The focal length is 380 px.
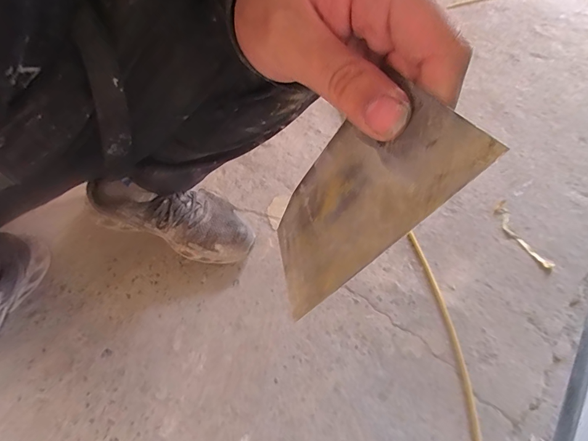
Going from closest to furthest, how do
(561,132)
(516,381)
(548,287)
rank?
(516,381) < (548,287) < (561,132)

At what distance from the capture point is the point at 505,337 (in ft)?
2.00

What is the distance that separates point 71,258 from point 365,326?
0.50 meters

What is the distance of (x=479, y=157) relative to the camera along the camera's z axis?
0.12 m

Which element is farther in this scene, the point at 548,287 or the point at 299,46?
the point at 548,287

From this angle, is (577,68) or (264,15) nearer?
(264,15)

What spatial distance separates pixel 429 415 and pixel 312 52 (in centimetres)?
54.9

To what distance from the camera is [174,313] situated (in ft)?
1.94

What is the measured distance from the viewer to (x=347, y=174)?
18.6 centimetres

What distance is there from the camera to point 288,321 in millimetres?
597

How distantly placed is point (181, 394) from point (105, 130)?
0.37m

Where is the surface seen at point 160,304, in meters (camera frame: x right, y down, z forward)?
(-0.213, 0.134, 0.599)

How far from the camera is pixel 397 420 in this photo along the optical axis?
1.745ft

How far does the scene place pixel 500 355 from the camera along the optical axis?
0.59 metres

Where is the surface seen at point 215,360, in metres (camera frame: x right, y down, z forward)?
(-0.116, 0.207, 0.556)

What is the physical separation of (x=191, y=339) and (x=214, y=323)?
42 mm

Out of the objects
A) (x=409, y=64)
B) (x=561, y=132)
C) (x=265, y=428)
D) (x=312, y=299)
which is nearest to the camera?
(x=409, y=64)

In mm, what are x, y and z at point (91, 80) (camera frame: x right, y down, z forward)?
(-184, -127, 341)

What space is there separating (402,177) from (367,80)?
42 millimetres

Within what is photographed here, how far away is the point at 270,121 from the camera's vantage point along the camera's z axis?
1.387 feet

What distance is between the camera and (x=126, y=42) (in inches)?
13.87

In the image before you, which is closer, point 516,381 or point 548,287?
point 516,381

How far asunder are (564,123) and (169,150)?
95.2 cm
